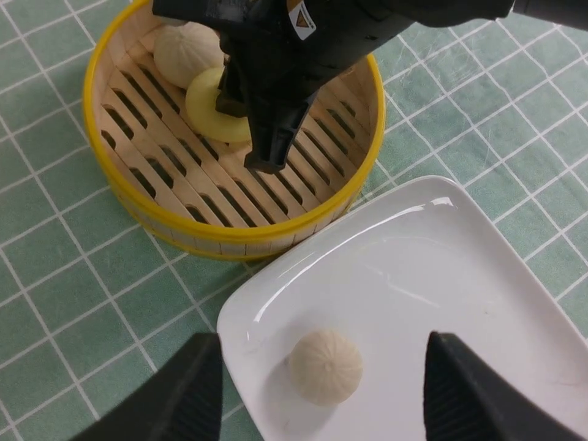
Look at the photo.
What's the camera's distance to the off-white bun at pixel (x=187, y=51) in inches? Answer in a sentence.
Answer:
The depth is 16.7 inches.
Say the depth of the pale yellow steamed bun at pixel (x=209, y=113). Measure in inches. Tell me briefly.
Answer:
Looks like 16.5 inches.
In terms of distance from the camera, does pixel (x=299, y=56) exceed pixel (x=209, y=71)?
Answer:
no
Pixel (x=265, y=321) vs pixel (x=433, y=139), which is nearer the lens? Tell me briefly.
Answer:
pixel (x=265, y=321)
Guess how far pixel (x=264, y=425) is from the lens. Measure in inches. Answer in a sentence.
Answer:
Its depth is about 15.2 inches.
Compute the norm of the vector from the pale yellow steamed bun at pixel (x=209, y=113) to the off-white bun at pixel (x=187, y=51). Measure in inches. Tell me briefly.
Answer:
About 2.0 inches apart.
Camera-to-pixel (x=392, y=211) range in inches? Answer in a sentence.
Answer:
The depth is 17.6 inches.
